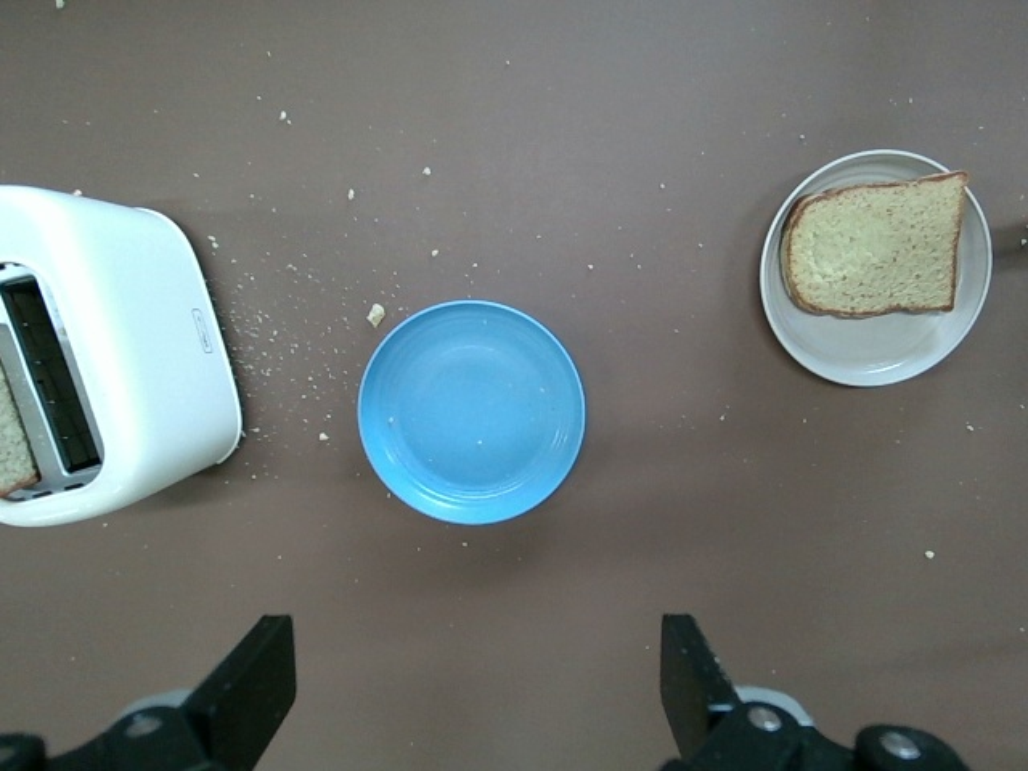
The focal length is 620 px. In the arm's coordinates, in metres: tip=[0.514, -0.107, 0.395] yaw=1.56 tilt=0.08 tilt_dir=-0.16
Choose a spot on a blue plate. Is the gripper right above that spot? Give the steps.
Blue plate: at (473, 400)
Where the gripper would land: (513, 386)
Gap right in the picture ~ -0.037 m
Gap up in the picture ~ -0.013 m
Picture right, in the arm's axes = (cos(yaw), sin(yaw)) = (cos(1.56), sin(1.56)) = (0.011, 1.000)
Picture up, in the arm's axes = (-sin(yaw), cos(yaw)) = (-1.000, 0.011)
Move = gap right * picture right + gap up * picture up = -0.037 * (0.011, 1.000) + (-0.013) * (-1.000, 0.011) = (0.013, -0.037) m
Target = tip + move = (0.514, -0.107) + (0.013, -0.037) = (0.527, -0.144) m
Distance to move = sqrt(0.013**2 + (-0.037)**2) = 0.039 m
Lined up (within 0.02 m)? 0.039 >= 0.02, so no
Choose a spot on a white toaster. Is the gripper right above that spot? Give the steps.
White toaster: at (113, 346)
Where the gripper would land: (513, 386)
Gap right in the picture ~ -0.261 m
Gap up in the picture ~ 0.054 m
Picture right, in the arm's axes = (cos(yaw), sin(yaw)) = (cos(1.56), sin(1.56)) = (0.011, 1.000)
Picture up, in the arm's axes = (-sin(yaw), cos(yaw)) = (-1.000, 0.011)
Move = gap right * picture right + gap up * picture up = -0.261 * (0.011, 1.000) + 0.054 * (-1.000, 0.011) = (-0.057, -0.260) m
Target = tip + move = (0.514, -0.107) + (-0.057, -0.260) = (0.457, -0.367) m
Distance to move = sqrt((-0.057)**2 + (-0.260)**2) = 0.266 m
Lined up (within 0.02 m)? 0.266 >= 0.02, so no
